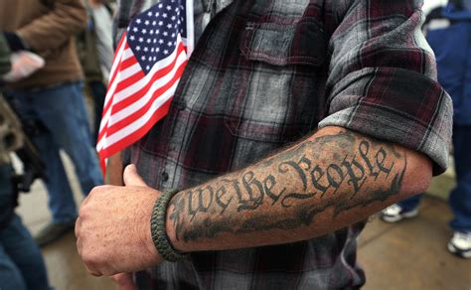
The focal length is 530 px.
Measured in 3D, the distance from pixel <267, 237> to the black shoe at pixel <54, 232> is one thousand eight hundred thirty-nine millimetres.
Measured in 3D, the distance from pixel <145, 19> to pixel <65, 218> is one thousand six hundred thirty-one millimetres.
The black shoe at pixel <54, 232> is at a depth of two thousand three hundred sixty-four millimetres.
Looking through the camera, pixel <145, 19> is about one thousand four millimetres away.
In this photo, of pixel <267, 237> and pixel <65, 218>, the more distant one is pixel <65, 218>.
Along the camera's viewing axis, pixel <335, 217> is seven hundred forty-one millimetres out.
